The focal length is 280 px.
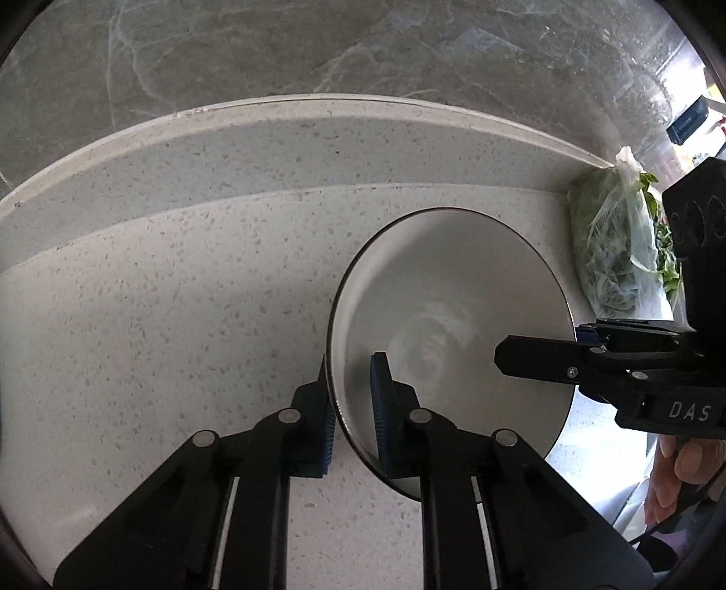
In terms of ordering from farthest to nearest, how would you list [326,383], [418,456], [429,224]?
1. [429,224]
2. [326,383]
3. [418,456]

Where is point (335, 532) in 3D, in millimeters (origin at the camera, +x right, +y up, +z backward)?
(-12, -151, -127)

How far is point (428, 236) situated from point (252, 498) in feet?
0.361

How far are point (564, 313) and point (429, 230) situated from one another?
0.089 meters

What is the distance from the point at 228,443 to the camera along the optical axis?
0.220 feet

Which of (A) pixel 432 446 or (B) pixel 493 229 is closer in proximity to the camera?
(A) pixel 432 446

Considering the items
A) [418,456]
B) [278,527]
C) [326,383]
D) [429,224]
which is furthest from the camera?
[429,224]

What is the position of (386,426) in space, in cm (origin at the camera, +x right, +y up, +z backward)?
(0.9, -3.9, -7.3)

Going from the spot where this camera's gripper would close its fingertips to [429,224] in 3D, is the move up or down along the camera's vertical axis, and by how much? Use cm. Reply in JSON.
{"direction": "up", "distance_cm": 6.2}

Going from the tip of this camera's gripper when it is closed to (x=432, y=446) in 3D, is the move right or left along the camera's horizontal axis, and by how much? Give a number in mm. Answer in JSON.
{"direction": "right", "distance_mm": 20}

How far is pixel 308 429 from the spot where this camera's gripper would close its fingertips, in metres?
0.059

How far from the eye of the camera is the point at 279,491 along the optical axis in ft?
0.163

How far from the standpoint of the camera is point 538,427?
0.105 meters

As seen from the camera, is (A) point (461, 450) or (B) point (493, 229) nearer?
(A) point (461, 450)

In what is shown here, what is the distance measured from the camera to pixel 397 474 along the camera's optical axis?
0.064 metres

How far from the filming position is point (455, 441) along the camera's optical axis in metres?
0.061

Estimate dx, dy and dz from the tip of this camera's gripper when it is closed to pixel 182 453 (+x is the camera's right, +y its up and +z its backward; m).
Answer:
(-0.045, -0.008, 0.076)

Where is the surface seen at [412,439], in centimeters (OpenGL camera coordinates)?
(1.6, -4.1, -6.9)

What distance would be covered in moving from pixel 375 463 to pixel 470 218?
108mm

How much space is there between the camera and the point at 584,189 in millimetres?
222

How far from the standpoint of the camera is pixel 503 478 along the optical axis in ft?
0.167

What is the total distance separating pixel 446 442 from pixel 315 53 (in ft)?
0.566

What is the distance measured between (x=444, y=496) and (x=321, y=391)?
0.173ft

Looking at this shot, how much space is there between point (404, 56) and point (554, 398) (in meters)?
0.201

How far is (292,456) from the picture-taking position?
2.52 inches

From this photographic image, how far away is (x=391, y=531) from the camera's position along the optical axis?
0.435 feet

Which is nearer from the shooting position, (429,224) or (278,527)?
(278,527)
